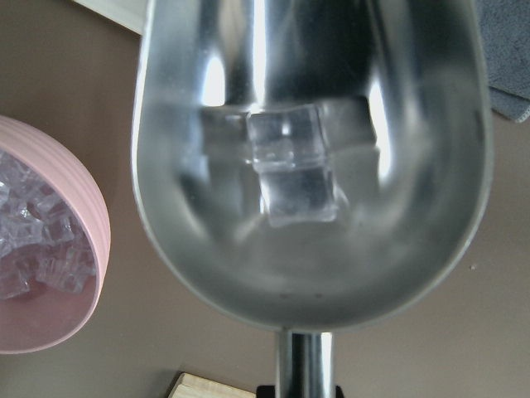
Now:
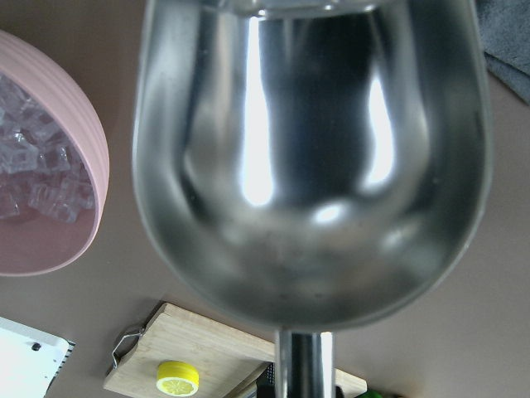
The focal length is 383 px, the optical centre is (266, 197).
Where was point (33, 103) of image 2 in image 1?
[32, 175]
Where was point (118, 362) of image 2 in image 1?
out of view
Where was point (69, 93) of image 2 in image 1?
[67, 163]
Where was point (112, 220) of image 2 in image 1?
[121, 289]
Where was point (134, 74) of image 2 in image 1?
[129, 142]
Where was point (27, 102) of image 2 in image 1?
[26, 174]
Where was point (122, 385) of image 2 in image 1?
out of view
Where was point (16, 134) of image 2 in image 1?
[23, 211]
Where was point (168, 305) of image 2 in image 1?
[186, 375]
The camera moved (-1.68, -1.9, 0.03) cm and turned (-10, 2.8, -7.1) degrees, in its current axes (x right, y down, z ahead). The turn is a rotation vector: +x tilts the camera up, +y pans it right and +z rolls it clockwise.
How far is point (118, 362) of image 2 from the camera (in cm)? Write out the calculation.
Same point in image 1: out of view, so can't triangulate
Depth ≈ 55.9 cm
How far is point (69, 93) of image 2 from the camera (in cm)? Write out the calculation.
Same point in image 1: (67, 163)
Lens distortion: small
Corrected for the turn = (67, 163) rotated by (10, -2.8, 7.1) degrees = (45, 64)
Shift in y = 64 − 93 = -29 px
Pixels from centre = 64 − 197 = -133 px
Depth = (focal length × move down − pixels from centre × move ahead) / shift = (383 × (-1.9) − (-133) × 0.03) / (-29) = (-727.7 − (-3.99)) / (-29) = -723.71 / (-29) = 25.0 cm
